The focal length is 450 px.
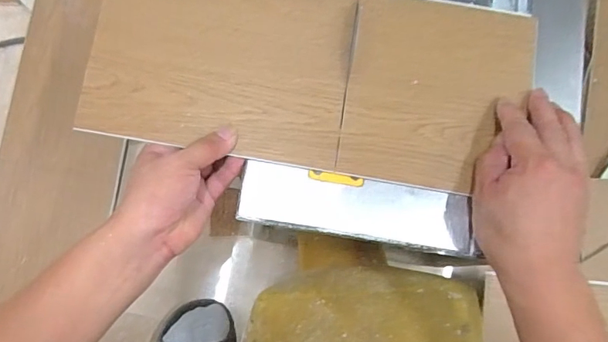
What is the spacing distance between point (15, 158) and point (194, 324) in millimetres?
370

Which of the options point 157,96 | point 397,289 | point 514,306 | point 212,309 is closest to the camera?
point 514,306

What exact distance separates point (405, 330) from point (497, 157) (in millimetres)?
177

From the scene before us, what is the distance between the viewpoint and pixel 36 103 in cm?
65.9

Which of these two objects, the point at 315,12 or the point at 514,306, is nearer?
the point at 514,306

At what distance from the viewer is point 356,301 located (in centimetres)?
44.5

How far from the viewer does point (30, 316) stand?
0.30 metres

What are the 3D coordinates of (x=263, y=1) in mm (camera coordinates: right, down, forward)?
(-41, -161, 435)

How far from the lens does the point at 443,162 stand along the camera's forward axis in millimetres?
419

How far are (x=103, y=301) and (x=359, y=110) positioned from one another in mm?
274

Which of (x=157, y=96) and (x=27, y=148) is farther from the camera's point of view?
(x=27, y=148)

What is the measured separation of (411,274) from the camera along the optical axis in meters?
0.49

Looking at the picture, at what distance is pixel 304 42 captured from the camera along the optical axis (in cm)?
42.9

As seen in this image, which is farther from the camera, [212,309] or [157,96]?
[212,309]

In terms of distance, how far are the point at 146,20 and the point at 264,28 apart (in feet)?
0.37

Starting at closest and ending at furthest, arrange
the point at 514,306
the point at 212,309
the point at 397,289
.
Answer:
1. the point at 514,306
2. the point at 397,289
3. the point at 212,309

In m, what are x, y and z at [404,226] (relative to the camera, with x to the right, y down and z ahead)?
(0.087, 0.050, 0.404)

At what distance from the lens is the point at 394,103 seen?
428mm

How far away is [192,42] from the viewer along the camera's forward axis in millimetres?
421

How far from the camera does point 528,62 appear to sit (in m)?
0.45

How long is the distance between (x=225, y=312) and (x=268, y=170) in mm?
296

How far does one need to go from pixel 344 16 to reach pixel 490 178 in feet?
0.65

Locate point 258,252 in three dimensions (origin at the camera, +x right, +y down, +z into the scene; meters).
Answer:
(-0.070, 0.122, 0.662)
